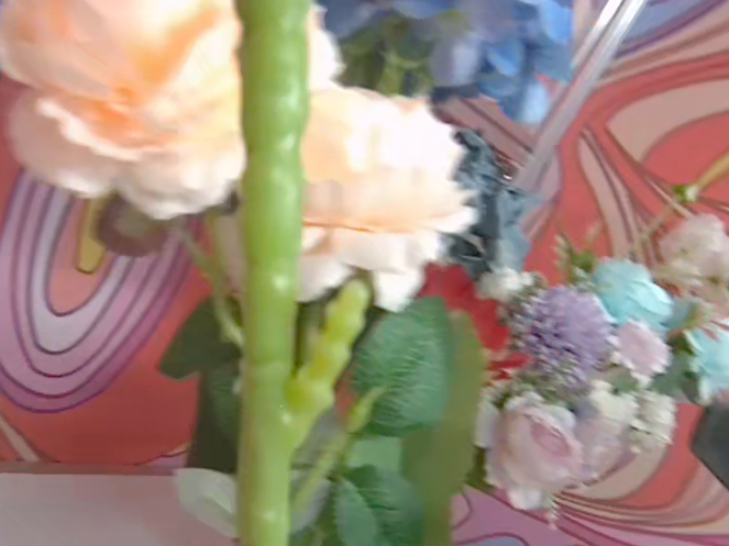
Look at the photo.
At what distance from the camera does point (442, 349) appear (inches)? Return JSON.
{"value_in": 9.9}
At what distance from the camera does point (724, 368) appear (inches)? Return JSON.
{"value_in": 22.6}
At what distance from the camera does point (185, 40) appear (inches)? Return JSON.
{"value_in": 5.9}
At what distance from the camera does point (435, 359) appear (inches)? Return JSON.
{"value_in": 9.8}
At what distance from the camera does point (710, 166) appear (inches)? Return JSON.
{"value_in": 31.6}
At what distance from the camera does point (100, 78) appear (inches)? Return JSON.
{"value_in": 5.8}
